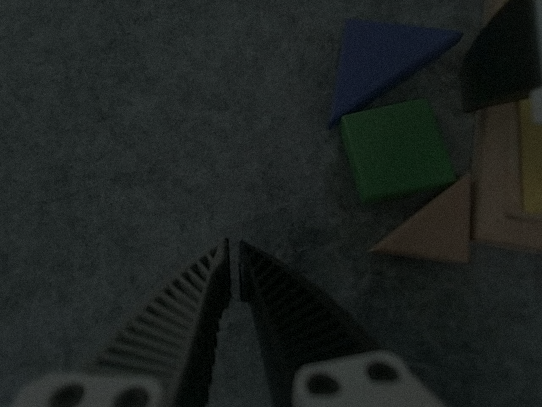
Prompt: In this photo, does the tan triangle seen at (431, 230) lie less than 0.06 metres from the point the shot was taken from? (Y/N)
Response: N

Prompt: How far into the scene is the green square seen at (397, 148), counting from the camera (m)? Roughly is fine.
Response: Roughly 0.15 metres

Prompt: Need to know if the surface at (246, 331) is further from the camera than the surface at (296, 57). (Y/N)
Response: N

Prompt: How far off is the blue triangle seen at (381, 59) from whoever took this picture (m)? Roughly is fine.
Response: Roughly 0.16 metres

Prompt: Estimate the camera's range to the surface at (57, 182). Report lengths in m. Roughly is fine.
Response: Roughly 0.16 metres

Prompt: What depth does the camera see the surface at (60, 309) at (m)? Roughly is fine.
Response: Roughly 0.15 metres

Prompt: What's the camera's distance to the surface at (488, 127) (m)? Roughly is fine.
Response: Roughly 0.15 metres

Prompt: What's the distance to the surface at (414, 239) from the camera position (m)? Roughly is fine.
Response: Roughly 0.14 metres

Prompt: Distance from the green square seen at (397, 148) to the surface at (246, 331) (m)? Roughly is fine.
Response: Roughly 0.09 metres

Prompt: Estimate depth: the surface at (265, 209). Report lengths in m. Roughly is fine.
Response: Roughly 0.15 metres

